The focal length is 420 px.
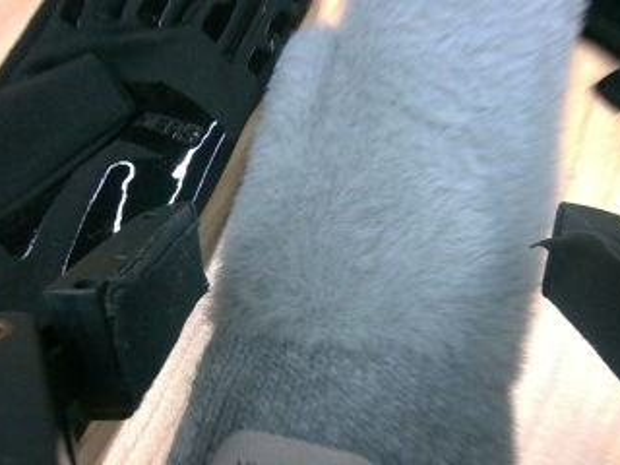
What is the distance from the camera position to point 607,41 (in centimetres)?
14.8

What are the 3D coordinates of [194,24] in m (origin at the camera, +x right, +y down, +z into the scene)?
(-0.041, -0.074, 0.153)

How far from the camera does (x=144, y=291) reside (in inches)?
3.00

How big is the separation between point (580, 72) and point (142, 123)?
159mm

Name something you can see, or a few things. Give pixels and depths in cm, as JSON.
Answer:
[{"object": "black printed glove", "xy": [80, 146], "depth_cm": 13.8}]

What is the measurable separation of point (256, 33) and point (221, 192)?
0.058 metres

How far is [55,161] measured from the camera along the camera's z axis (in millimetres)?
137

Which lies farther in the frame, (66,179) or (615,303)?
(66,179)

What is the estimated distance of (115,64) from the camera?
5.88 inches

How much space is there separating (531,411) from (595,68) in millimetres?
127

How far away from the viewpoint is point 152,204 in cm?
13.3

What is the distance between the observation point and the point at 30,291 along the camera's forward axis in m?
0.122

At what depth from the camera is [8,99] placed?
143mm

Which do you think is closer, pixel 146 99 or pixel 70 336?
pixel 70 336

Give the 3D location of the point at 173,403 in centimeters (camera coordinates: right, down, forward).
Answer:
(-4.0, 5.1, 12.8)

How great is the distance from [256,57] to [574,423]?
0.154m

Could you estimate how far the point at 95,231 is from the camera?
128 mm

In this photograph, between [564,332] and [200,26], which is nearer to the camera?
[564,332]
